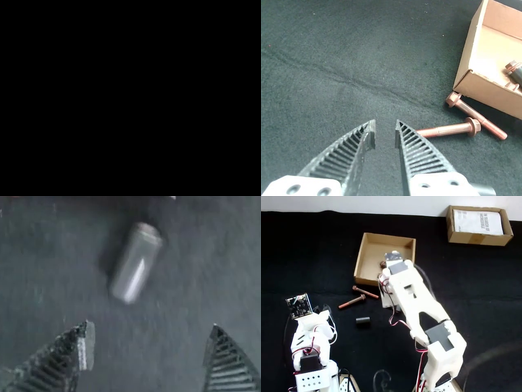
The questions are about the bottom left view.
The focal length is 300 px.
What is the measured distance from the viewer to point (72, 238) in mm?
149

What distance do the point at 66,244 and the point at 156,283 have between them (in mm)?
52

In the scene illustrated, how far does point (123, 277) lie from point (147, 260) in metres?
0.016

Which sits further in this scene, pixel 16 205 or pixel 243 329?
pixel 243 329

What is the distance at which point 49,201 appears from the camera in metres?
0.140

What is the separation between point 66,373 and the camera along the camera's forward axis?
10.5 cm

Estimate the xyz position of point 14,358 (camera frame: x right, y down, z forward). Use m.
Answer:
(-0.075, 0.042, 0.190)

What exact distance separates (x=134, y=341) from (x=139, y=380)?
0.106 ft

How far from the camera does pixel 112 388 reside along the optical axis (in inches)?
7.97

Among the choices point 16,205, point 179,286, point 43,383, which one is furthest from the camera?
point 179,286

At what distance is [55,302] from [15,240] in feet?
0.134

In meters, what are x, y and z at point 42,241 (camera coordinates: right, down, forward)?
(-0.045, -0.027, 0.150)

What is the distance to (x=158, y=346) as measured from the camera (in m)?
0.184

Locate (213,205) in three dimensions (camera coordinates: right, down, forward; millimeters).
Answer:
(39, -41, 142)

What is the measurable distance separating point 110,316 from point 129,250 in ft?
0.141

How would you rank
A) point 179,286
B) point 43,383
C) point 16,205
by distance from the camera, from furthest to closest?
point 179,286, point 16,205, point 43,383

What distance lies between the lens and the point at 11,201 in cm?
14.0

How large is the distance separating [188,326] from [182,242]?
0.052 m

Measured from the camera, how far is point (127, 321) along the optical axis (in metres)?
0.175

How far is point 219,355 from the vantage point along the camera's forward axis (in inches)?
4.27

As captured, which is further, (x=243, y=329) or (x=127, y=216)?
(x=243, y=329)

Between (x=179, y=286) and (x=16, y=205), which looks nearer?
(x=16, y=205)

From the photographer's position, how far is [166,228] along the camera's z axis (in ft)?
0.483
